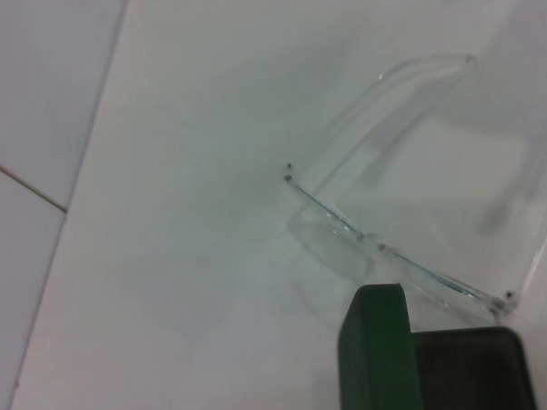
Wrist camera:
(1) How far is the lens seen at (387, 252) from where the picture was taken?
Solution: Estimated at 31.4 cm.
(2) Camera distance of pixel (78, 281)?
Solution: The camera is 41.1 cm from pixel (78, 281).
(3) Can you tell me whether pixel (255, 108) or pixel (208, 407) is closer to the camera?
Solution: Pixel (208, 407) is nearer.
